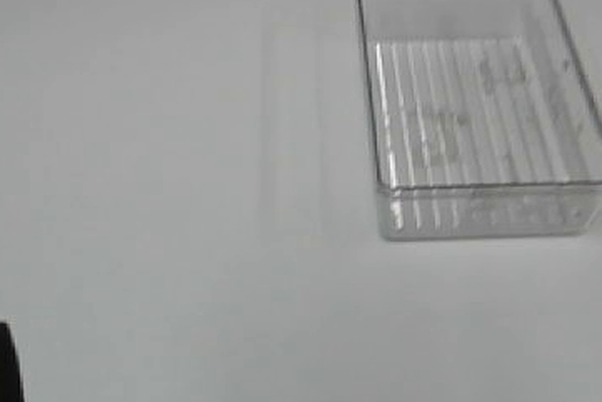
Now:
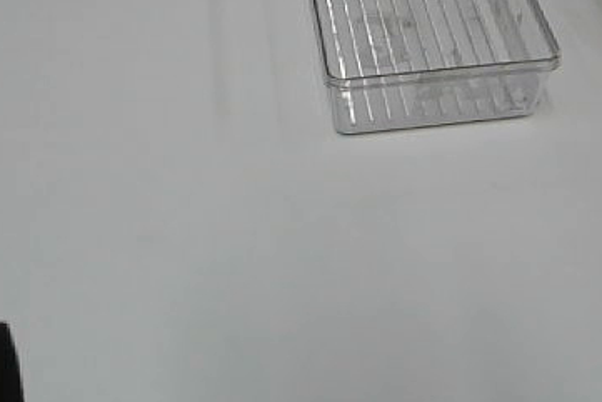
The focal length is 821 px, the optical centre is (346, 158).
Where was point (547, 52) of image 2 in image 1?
out of view
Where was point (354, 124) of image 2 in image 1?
[400, 230]
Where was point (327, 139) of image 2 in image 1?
[371, 243]
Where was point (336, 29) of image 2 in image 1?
[388, 121]
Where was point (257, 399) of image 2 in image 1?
out of view
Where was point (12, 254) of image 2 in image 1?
[46, 344]
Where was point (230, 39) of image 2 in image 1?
[281, 123]
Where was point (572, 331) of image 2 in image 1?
out of view
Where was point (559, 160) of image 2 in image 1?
out of view
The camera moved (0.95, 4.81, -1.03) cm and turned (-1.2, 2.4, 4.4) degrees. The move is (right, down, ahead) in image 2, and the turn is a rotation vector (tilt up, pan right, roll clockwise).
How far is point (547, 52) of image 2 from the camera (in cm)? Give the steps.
In image 1: out of view, so can't triangulate
Depth ~ 46.0 cm
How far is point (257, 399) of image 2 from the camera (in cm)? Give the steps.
In image 1: out of view, so can't triangulate
Depth ~ 37.3 cm
